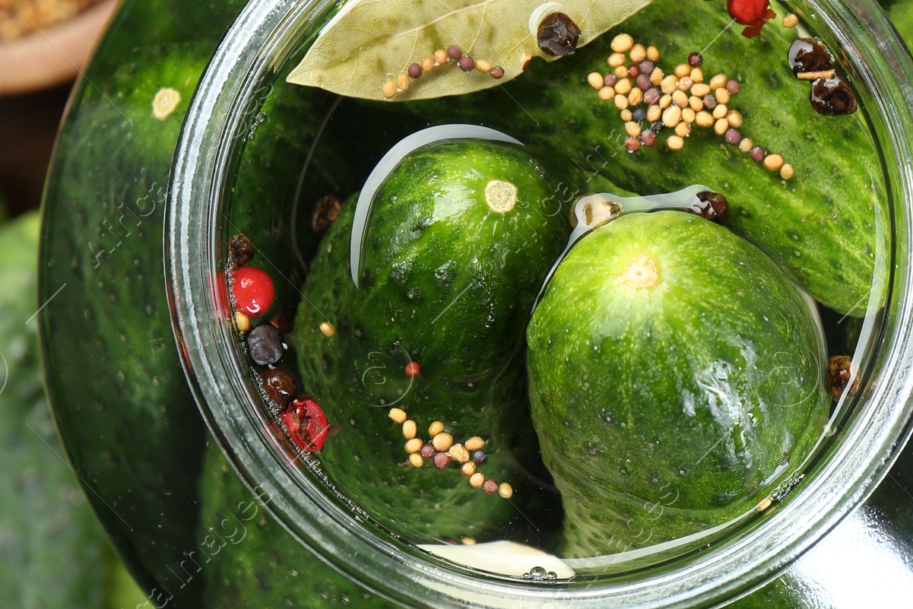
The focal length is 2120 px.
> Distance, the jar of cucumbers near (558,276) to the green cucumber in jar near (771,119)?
0.028 meters
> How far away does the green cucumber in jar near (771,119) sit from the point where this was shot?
0.214 meters
